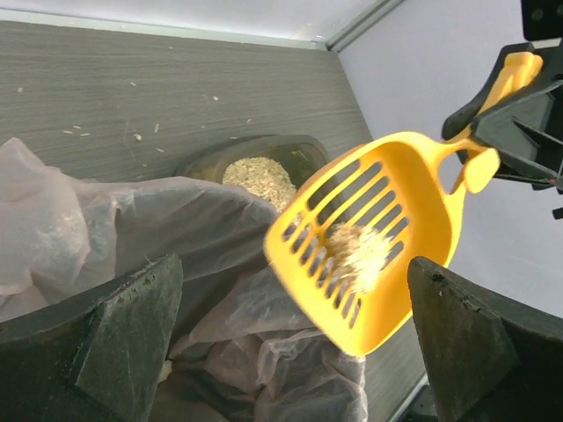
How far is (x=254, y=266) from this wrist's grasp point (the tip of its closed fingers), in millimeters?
134

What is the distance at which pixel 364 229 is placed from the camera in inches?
8.03

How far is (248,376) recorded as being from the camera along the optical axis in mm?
317

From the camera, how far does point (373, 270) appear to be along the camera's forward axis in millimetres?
212

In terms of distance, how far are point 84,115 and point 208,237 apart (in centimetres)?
30.8

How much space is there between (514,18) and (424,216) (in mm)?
632

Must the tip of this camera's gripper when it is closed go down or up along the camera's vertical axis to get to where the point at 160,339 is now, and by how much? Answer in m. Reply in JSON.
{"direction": "down", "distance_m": 0.024}

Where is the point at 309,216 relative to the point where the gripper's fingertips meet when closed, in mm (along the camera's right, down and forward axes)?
(9, -16, 37)

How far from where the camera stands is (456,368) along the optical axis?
100 millimetres

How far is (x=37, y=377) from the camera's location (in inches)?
2.73

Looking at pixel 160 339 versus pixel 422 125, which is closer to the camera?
pixel 160 339

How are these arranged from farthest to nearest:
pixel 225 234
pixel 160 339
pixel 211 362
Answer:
pixel 211 362, pixel 225 234, pixel 160 339

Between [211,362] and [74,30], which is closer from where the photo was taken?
[211,362]

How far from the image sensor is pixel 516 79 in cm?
23.7

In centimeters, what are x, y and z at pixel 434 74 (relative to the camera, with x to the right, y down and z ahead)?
(31.1, -27.8, 75.6)

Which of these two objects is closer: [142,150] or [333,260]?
[333,260]

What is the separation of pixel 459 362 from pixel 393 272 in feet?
0.42

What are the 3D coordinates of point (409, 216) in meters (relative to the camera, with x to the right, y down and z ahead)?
(0.077, 0.003, 0.224)

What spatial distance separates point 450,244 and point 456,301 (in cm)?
13.1

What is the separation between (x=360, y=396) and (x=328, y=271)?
108mm

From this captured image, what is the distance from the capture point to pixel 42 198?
166 millimetres

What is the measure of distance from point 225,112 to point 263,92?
0.10 m

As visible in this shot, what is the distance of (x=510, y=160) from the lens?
235 mm

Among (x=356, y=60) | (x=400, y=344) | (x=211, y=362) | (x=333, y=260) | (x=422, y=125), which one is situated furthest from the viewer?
(x=356, y=60)

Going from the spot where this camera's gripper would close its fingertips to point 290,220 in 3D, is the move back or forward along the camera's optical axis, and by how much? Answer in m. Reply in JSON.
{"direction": "forward", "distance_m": 0.031}

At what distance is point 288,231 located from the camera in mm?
187

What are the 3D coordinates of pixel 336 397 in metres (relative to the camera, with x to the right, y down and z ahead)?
(0.038, 0.127, 0.255)
